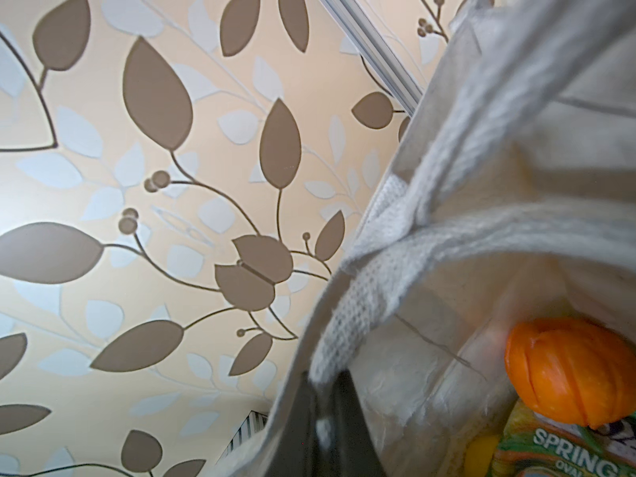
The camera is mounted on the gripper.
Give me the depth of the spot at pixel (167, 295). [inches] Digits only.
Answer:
19.9
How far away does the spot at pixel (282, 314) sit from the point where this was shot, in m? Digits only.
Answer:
0.591
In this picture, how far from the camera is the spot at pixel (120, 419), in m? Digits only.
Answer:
0.529
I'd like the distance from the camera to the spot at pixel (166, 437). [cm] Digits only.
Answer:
56.7
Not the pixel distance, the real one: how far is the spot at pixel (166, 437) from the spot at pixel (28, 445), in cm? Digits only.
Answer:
21.0
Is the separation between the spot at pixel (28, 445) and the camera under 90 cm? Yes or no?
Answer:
yes
